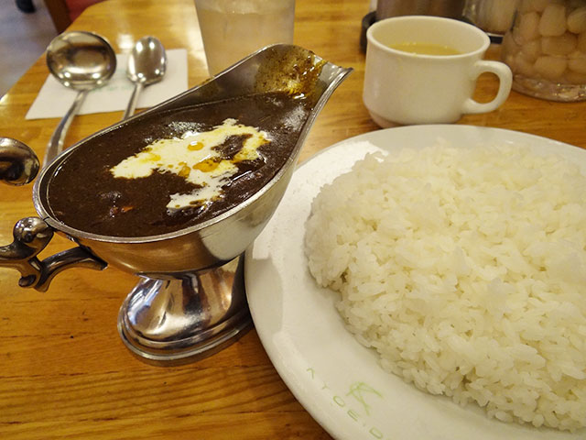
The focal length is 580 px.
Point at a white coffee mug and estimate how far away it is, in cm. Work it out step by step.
Pixel: (427, 74)
Endpoints: (364, 72), (509, 71)
Size in pixels = sqrt((509 - 364)**2 + (72 - 71)**2) = 145 px
Actual size ~ 11.2 cm
Depth = focal length * actual size / size in pixels = 580 * 11.2 / 145 = 44.8 cm
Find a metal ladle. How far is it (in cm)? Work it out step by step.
Pixel: (76, 74)
Endpoints: (45, 166), (89, 32)
Size in pixels = sqrt((89 - 45)**2 + (166 - 32)**2) = 141 px
Actual size ~ 12.9 cm
Depth = focal length * actual size / size in pixels = 580 * 12.9 / 141 = 53.1 cm
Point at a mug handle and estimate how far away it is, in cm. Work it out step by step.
Pixel: (502, 86)
Endpoints: (477, 112), (503, 62)
Size in pixels = sqrt((503 - 477)**2 + (112 - 62)**2) = 56 px
Actual size ~ 4.2 cm
Depth = focal length * actual size / size in pixels = 580 * 4.2 / 56 = 43.5 cm
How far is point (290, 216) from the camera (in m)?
0.369
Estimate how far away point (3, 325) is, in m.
0.337
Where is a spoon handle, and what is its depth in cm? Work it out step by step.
Pixel: (62, 129)
Endpoints: (43, 167), (83, 90)
Size in pixels = sqrt((83 - 43)**2 + (167 - 90)**2) = 87 px
Actual size ~ 6.9 cm
Depth = focal length * actual size / size in pixels = 580 * 6.9 / 87 = 46.0 cm
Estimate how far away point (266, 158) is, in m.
0.330
